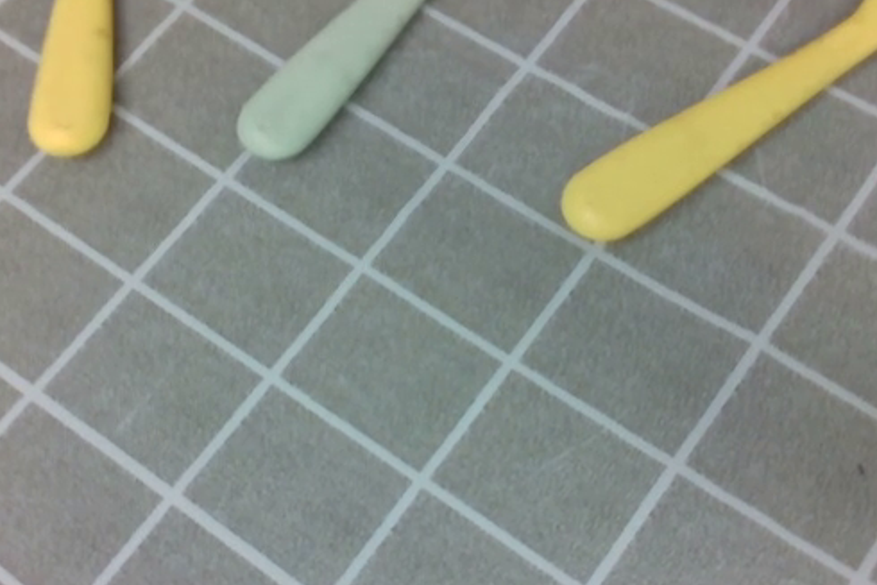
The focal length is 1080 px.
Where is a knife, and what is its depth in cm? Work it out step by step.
Location: (72, 47)
Endpoints: (42, 43), (113, 53)
Size in the image = sqrt((113 - 42)^2 + (53 - 43)^2) = 72 px
Actual size ≈ 2.0 cm
Distance from the camera = focal length * actual size / size in the image = 1080 * 2.0 / 72 = 30.0 cm
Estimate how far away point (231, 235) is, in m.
0.288
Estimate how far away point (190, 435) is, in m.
0.268
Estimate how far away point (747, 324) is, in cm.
27.0
